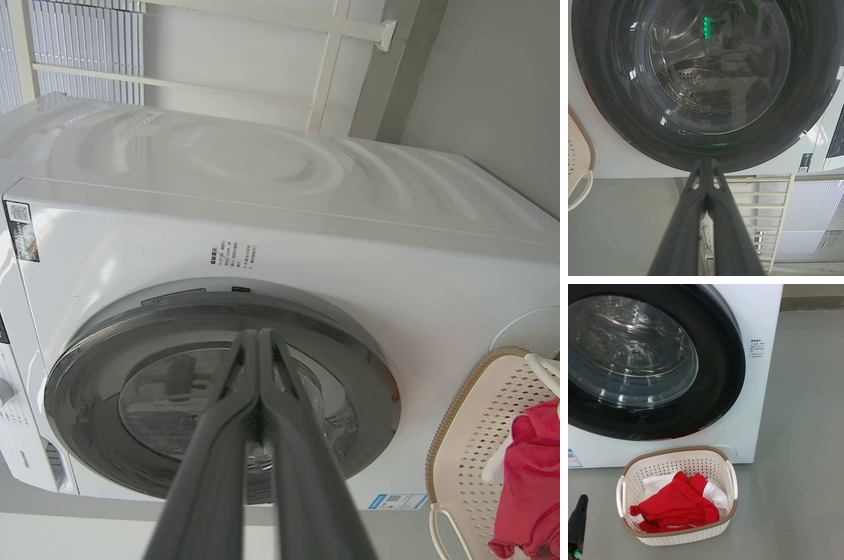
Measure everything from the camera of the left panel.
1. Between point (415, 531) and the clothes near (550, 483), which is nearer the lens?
the clothes near (550, 483)
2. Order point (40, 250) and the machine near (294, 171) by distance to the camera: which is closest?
point (40, 250)
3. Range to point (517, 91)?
691 mm
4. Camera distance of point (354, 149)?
688 mm
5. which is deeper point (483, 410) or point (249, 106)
point (249, 106)
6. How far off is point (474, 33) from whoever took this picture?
833 mm
